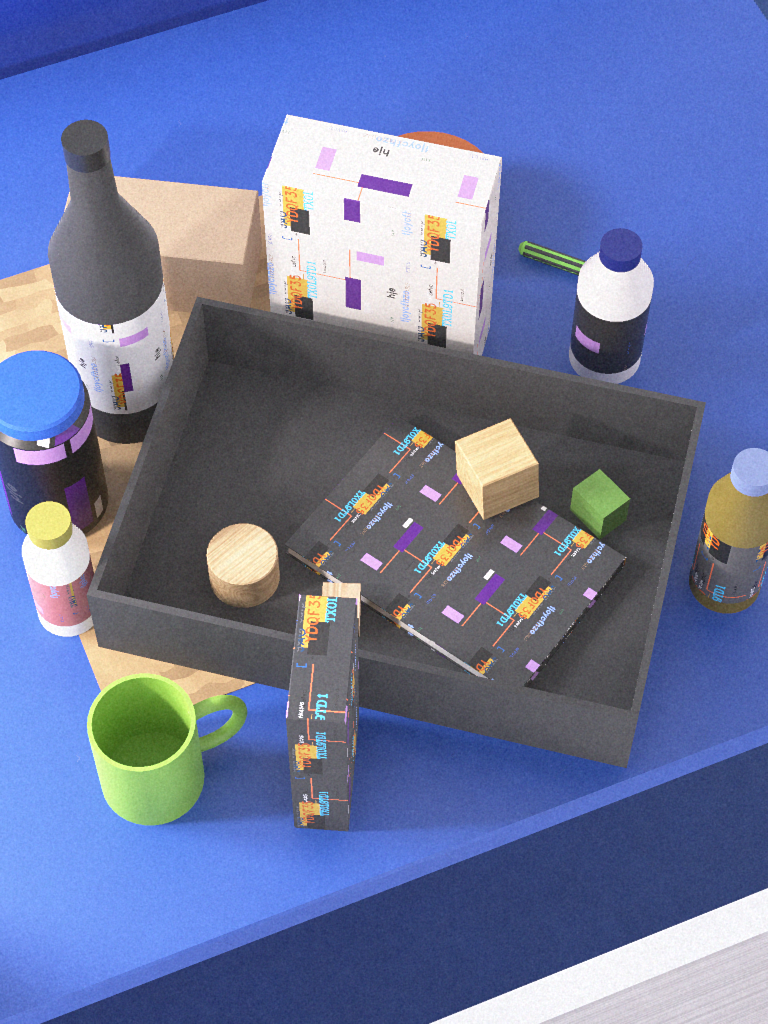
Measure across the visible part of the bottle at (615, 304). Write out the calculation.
Actual span ≈ 5.3 cm
Edges: (576, 298), (648, 310)
Apparent span = √((648 − 576)² + (310 − 298)²) = 73 px
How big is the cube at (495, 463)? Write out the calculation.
Actual span ≈ 6.0 cm
Edges: (481, 430), (513, 506)
Apparent span = √((513 − 481)² + (506 − 430)²) = 82 px
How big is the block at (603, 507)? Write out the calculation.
Actual span ≈ 4.3 cm
Edges: (580, 484), (620, 524)
Apparent span = √((620 − 580)² + (524 − 484)²) = 57 px
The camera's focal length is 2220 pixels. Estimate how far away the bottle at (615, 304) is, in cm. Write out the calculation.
Depth = focal length × actual span / apparent span = 2220 × 5.3 / 73 = 161.2 cm
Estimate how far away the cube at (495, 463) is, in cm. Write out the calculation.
Depth = focal length × actual span / apparent span = 2220 × 6.0 / 82 = 162.4 cm
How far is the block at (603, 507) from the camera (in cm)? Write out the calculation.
Depth = focal length × actual span / apparent span = 2220 × 4.3 / 57 = 167.5 cm
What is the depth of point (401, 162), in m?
1.540
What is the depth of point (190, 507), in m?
1.627
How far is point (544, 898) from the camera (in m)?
2.462
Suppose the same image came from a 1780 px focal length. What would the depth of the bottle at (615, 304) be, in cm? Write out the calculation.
Depth = focal length × actual span / apparent span = 1780 × 5.3 / 73 = 129.2 cm
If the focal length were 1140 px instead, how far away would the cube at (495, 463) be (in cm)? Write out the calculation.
Depth = focal length × actual span / apparent span = 1140 × 6.0 / 82 = 83.4 cm
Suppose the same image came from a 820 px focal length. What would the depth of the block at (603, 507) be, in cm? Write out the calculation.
Depth = focal length × actual span / apparent span = 820 × 4.3 / 57 = 61.9 cm
